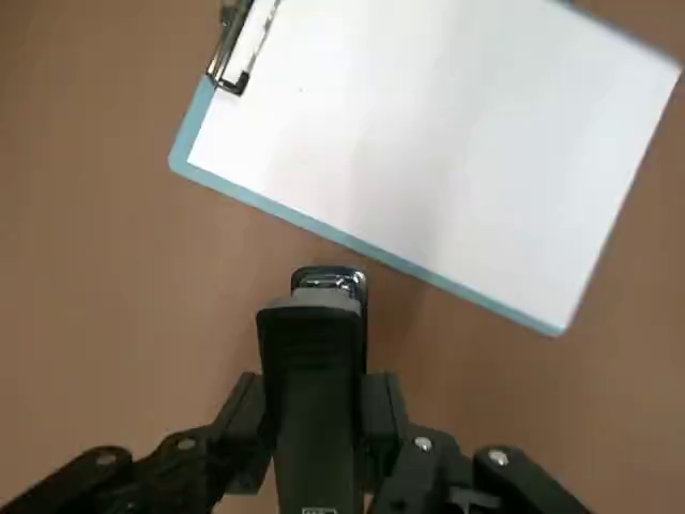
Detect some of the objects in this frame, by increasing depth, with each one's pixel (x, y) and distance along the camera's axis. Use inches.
1. blue clipboard: [178, 157]; 10.9 in
2. white paper sheet: [495, 149]; 11.5 in

